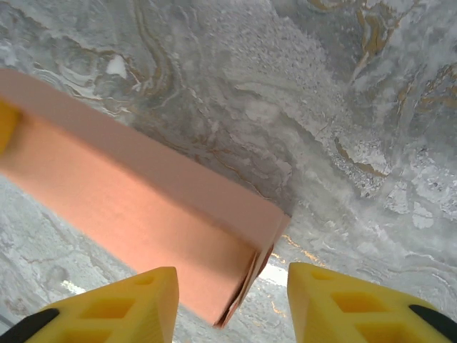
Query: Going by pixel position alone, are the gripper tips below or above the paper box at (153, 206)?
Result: below
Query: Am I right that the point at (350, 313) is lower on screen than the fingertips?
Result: yes
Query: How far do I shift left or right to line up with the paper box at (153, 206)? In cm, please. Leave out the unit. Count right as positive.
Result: -3.3
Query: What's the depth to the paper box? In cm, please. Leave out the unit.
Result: 11.8
